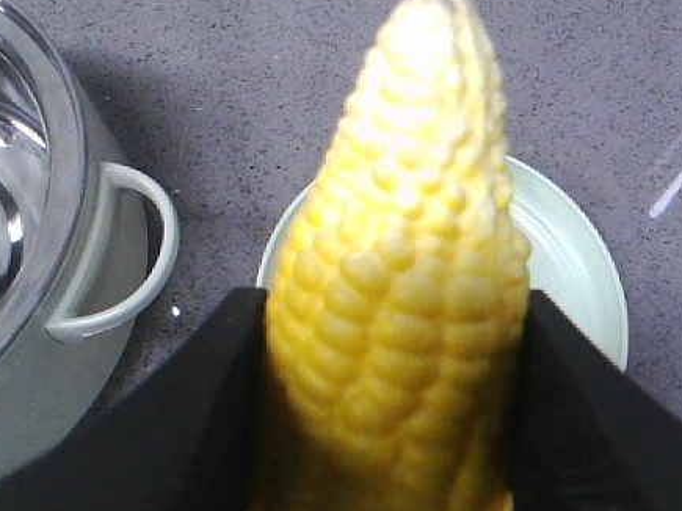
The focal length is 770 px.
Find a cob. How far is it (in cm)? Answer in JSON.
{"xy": [395, 311], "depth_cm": 9.6}
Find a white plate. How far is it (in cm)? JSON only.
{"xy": [573, 270], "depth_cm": 41.5}
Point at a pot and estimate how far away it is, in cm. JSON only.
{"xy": [22, 282], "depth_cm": 28.9}
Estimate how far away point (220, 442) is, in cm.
8.4
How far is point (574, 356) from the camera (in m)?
0.095
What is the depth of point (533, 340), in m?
0.101
